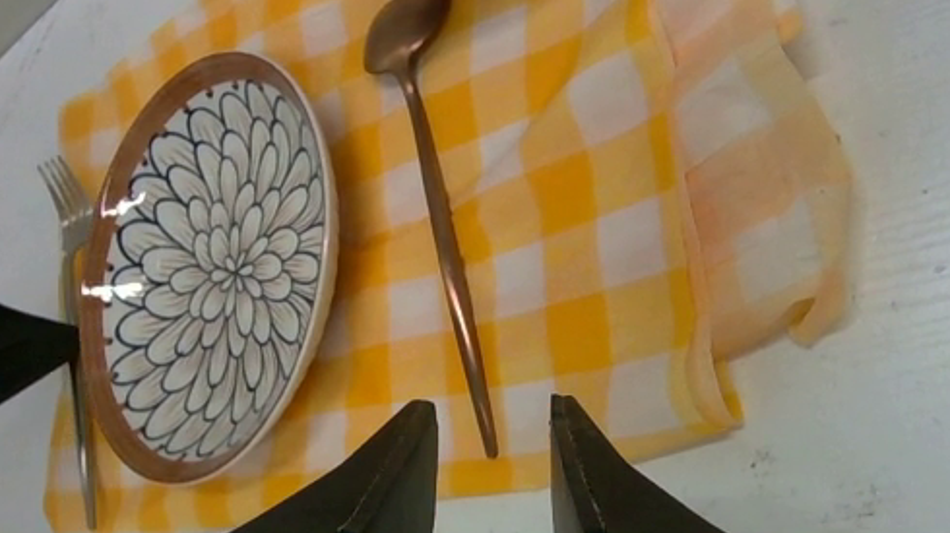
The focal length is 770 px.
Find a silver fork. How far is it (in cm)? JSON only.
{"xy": [74, 208], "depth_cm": 49.1}
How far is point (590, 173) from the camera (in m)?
0.258
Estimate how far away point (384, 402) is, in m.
0.309
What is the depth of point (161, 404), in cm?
38.9
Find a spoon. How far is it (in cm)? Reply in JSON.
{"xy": [406, 28], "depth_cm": 32.3}
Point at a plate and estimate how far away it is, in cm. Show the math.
Position in the image: (208, 282)
Endpoints: (160, 481), (259, 59)
Apparent span = √((259 − 160)² + (481 − 59)²) = 433 px
True span ≈ 20.1 cm
Distance = focal length × true span / apparent span = 770 × 20.1 / 433 = 35.7 cm
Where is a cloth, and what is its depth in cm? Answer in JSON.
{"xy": [646, 165], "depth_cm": 24.4}
